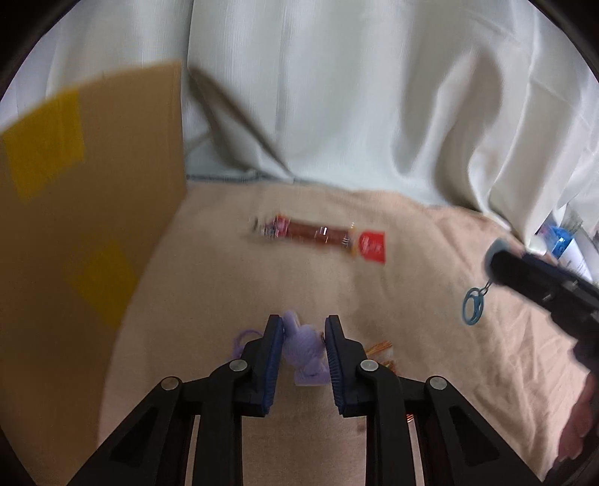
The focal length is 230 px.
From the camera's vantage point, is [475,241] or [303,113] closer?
[303,113]

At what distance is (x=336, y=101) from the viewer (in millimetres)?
225

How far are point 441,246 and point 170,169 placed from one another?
0.312 metres

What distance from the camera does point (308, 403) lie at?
125 mm

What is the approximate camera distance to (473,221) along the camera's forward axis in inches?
11.59

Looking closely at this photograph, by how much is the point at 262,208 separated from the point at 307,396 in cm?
18.8

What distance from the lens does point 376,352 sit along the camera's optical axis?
0.149 metres

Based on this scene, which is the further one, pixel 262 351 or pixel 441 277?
pixel 441 277

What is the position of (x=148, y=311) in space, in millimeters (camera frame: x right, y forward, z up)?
(-120, 147, -40)

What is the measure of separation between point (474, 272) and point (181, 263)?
31.7cm

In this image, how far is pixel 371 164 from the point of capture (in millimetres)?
302

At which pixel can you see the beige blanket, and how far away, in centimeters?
(412, 299), 19.0 centimeters

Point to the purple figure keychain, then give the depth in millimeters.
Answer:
(304,351), 110 millimeters

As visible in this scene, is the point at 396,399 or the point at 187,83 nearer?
the point at 396,399

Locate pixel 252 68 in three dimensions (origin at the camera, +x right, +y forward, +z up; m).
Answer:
(-0.051, 0.166, 0.191)

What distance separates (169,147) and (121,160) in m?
0.075

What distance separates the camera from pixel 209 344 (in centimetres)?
14.2

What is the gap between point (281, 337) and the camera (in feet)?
0.359

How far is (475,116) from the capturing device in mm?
189
